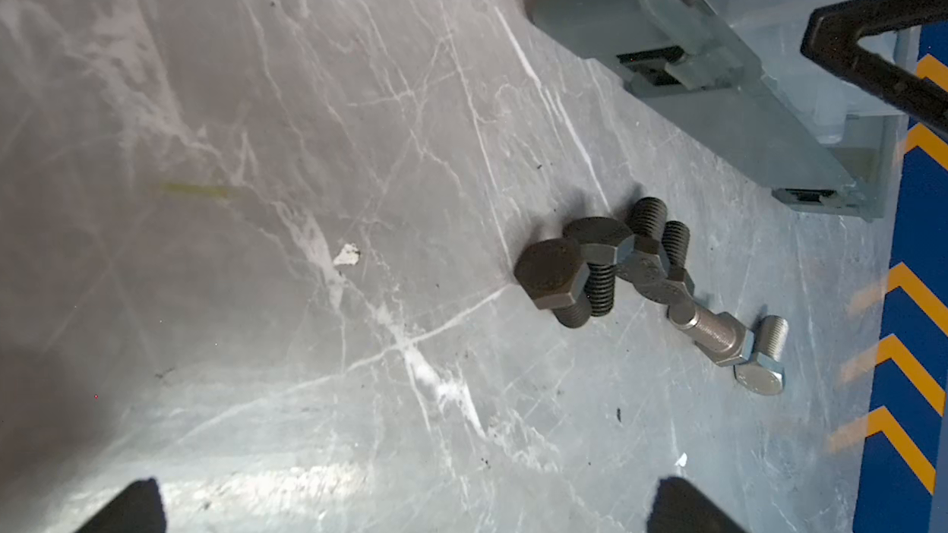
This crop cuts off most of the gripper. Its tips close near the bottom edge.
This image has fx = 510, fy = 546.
Looking down the gripper's axis, the fingertips are behind the screws at pixel (550,277) by 8.3 centimetres.
The left/right gap between the gripper fingers and the screws at pixel (550,277) measures 4.9 centimetres right.
